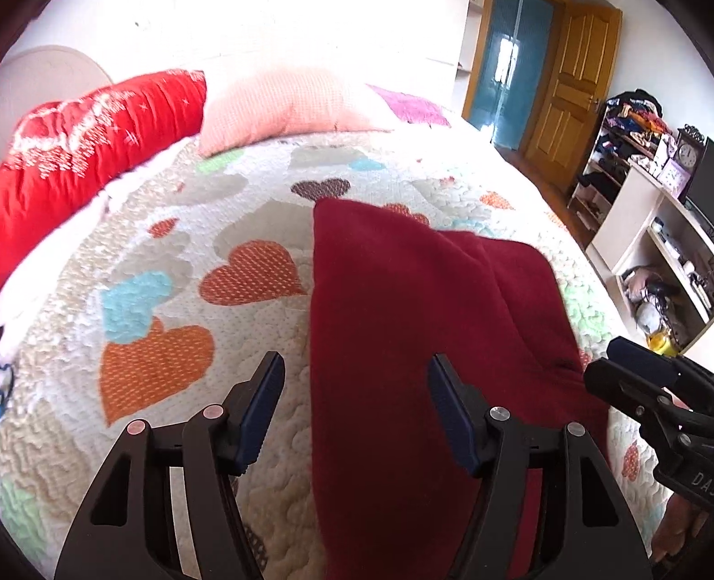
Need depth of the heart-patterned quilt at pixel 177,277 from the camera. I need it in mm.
235 mm
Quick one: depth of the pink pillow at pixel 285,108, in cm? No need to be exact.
43 cm
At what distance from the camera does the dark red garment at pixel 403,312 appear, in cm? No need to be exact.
15 cm
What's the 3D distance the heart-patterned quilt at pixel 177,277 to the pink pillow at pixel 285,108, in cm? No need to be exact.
38 cm
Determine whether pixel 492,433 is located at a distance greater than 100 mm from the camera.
No
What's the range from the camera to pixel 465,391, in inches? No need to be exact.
3 in
